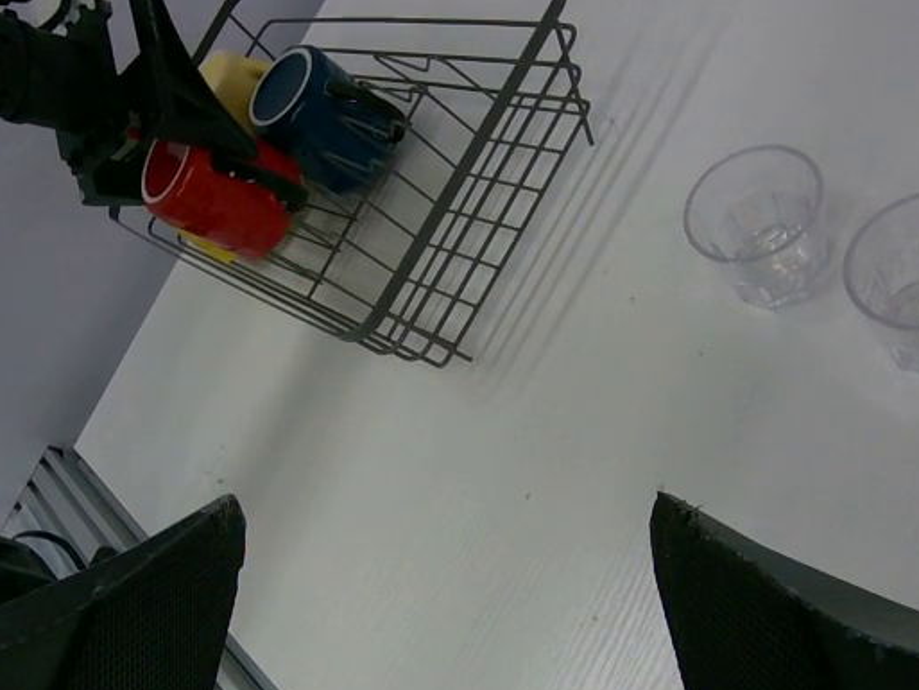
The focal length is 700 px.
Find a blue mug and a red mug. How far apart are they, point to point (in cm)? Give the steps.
Blue mug: pixel (310, 110), depth ≈ 52.4 cm
Red mug: pixel (224, 203), depth ≈ 49.9 cm
Difference across the image ≈ 9.6 cm
Depth difference = 52.4 - 49.9 = 2.5 cm
Distance = √(difference across the image² + depth difference²) = √(9.6² + 2.5²) = 9.9 cm
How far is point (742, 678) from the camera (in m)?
0.10
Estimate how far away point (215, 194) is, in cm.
49.2
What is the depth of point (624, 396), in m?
0.41
